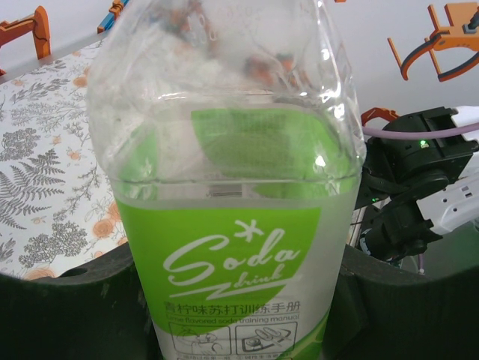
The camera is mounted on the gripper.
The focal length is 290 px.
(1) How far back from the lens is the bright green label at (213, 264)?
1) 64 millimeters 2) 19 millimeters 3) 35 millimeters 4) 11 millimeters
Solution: 1
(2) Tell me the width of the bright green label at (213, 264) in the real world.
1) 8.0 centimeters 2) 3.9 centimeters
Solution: 2
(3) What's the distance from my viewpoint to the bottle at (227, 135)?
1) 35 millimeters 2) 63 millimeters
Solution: 2
